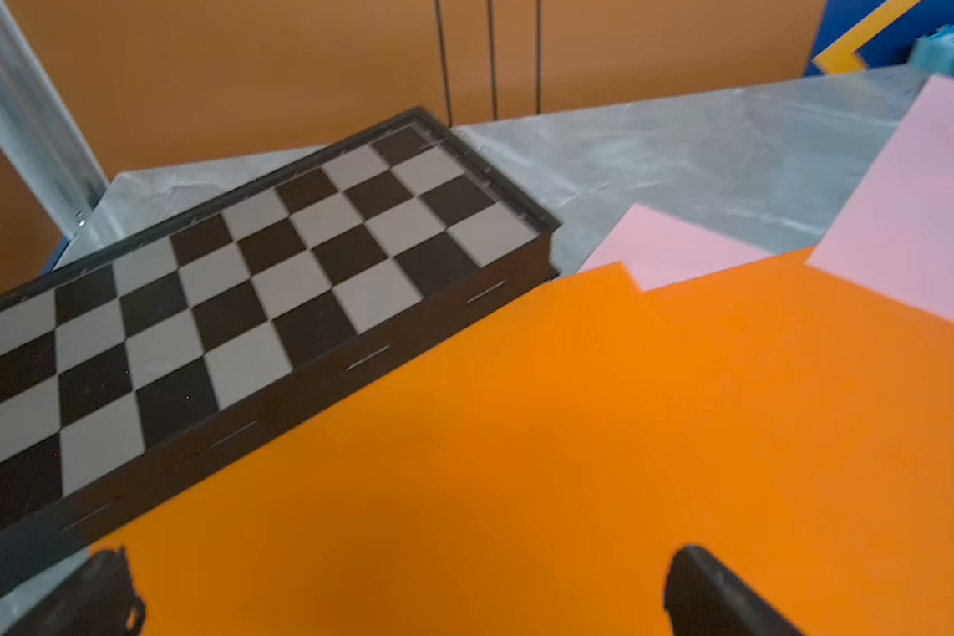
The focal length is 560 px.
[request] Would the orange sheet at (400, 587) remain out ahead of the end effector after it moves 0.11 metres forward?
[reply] nope
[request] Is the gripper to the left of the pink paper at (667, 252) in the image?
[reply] yep
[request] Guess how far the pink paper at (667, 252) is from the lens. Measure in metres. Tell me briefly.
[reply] The depth is 0.32 metres.
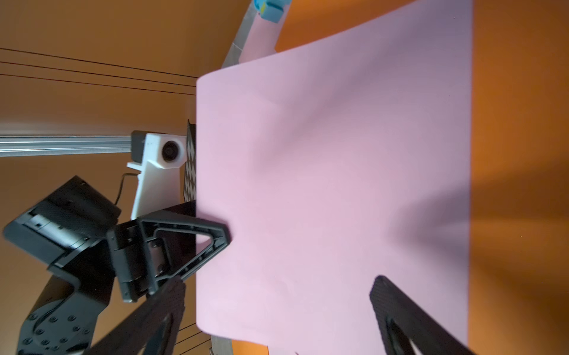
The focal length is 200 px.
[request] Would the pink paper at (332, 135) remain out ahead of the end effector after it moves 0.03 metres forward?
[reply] yep
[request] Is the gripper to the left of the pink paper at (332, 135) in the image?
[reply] yep
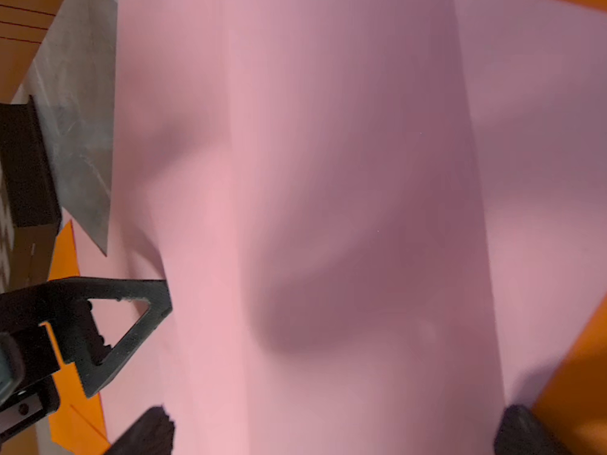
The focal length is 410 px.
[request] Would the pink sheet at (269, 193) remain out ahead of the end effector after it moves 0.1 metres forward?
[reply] nope
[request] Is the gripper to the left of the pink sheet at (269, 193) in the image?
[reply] nope
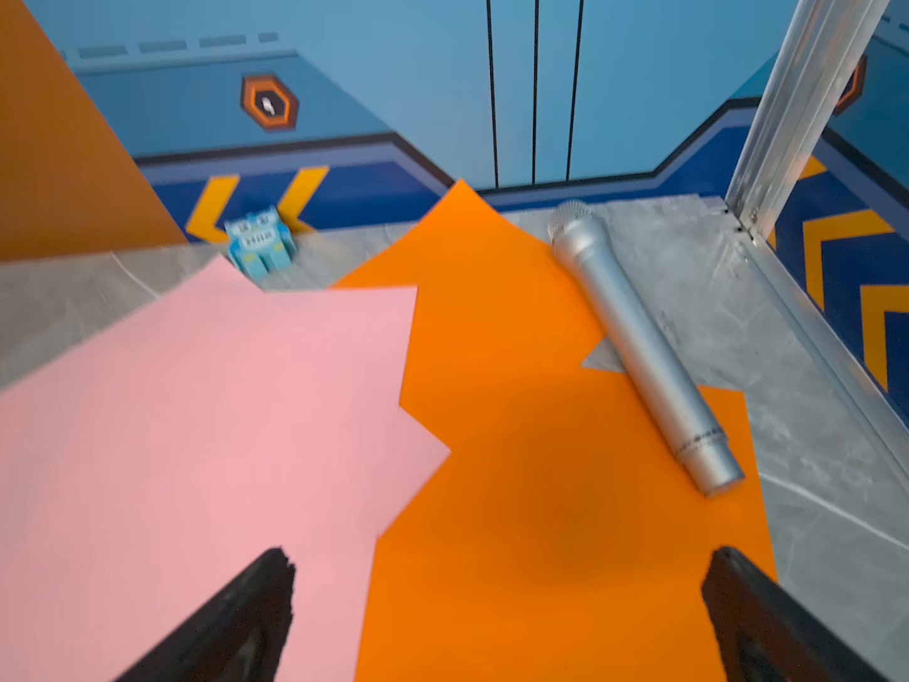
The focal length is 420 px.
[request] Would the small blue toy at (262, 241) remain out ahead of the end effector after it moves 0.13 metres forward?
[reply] yep
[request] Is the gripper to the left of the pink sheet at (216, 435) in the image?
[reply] nope
